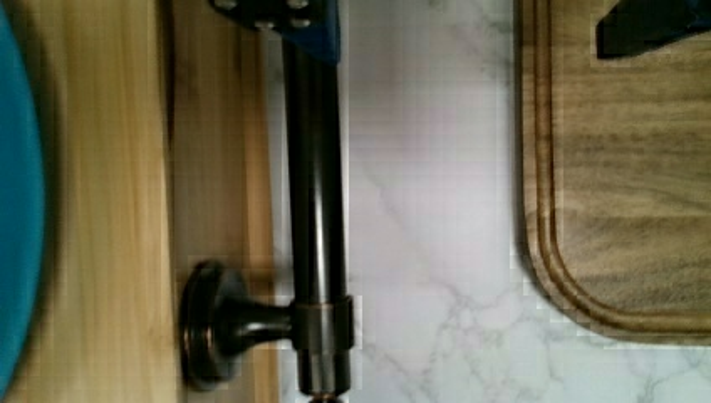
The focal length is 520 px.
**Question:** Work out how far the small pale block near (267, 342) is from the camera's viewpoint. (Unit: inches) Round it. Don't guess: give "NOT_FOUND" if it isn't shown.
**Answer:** NOT_FOUND

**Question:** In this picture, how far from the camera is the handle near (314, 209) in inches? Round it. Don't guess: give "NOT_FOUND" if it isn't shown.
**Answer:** Approximately 8 in.

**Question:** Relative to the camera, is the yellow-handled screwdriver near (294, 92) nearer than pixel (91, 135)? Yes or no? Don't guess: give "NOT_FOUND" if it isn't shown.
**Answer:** NOT_FOUND

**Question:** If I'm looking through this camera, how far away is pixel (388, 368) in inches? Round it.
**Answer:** Approximately 11 in.

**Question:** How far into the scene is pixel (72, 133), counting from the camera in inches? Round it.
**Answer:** The camera is 6 in from pixel (72, 133).

